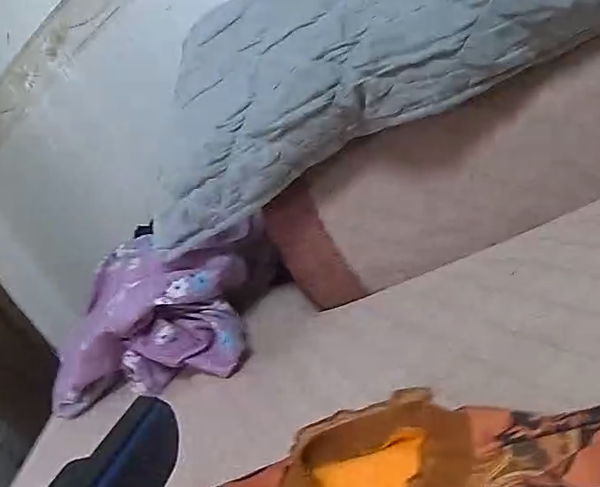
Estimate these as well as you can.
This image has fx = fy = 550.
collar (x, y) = (382, 474)
